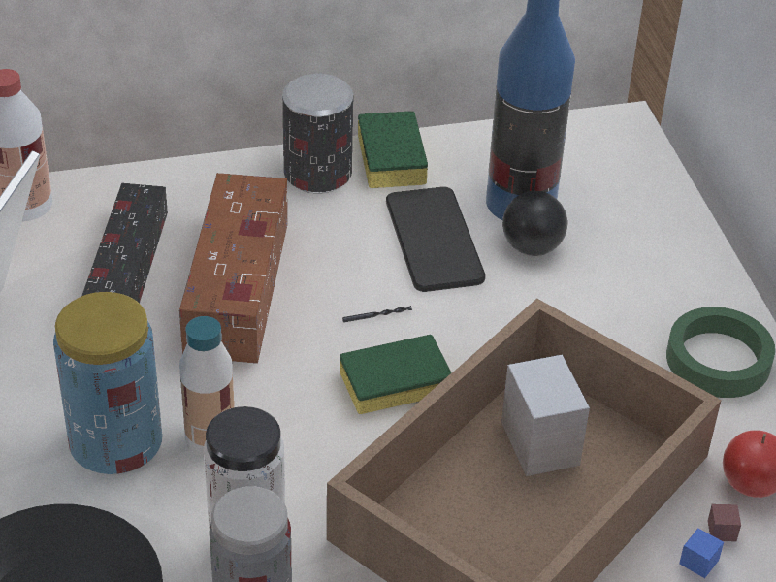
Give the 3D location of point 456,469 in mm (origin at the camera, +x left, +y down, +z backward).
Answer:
(-61, 161, -1462)

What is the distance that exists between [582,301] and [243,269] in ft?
1.125

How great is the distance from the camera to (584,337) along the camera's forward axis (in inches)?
58.83

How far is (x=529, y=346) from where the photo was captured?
153.7 centimetres

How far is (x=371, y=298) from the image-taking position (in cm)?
162.9

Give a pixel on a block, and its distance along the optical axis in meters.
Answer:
(544, 415), 1.409 meters

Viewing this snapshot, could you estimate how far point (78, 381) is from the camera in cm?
136.8

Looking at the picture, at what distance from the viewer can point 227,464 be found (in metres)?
1.273

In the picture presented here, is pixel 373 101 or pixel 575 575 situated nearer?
pixel 575 575

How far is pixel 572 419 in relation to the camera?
142.2cm

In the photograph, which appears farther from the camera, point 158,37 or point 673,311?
point 158,37

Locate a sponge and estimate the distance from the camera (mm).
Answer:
[392,149], 1760 mm

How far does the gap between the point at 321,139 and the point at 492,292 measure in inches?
9.53

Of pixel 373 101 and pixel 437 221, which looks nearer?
pixel 437 221

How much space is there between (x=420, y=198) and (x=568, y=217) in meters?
0.159

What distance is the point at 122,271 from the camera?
1593mm

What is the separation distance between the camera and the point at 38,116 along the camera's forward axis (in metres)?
1.643

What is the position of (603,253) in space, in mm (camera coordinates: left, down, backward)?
(-224, -39, -1690)

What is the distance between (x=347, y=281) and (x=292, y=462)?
247 millimetres
